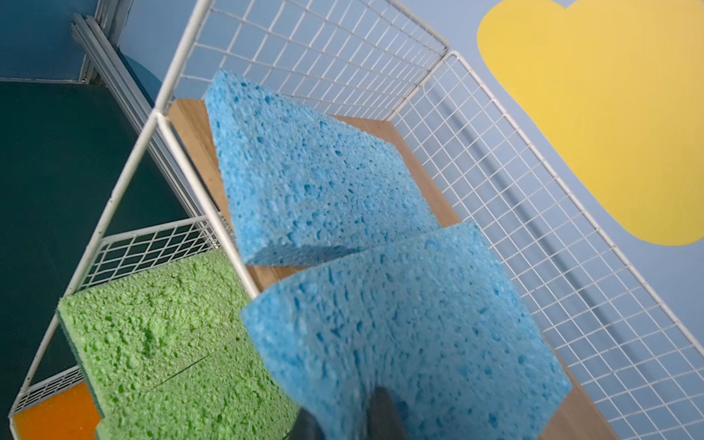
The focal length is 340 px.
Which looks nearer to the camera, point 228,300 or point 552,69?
point 228,300

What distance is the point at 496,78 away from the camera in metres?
0.33

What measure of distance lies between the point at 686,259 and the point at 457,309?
0.30 meters

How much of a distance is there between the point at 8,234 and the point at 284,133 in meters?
0.50

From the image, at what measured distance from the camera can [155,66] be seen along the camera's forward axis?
0.58m

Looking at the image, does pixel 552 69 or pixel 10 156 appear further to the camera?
pixel 10 156

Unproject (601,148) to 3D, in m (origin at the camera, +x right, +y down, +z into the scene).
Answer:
(0.218, -0.059, 0.308)

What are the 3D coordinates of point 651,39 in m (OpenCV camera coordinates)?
(0.235, -0.132, 0.276)

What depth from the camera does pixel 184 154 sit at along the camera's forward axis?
12.6cm

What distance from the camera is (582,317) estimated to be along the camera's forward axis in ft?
1.16

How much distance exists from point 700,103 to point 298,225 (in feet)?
1.10

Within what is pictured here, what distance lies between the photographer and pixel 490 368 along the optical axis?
0.12 metres

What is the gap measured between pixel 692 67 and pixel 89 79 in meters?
0.84

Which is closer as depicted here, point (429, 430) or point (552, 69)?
point (429, 430)

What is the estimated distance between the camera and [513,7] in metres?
0.31

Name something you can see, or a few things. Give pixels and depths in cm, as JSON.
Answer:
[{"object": "tilted blue sponge", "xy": [314, 170], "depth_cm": 13.7}]

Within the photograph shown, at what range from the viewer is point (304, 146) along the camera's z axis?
139mm

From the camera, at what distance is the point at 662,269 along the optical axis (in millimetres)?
309
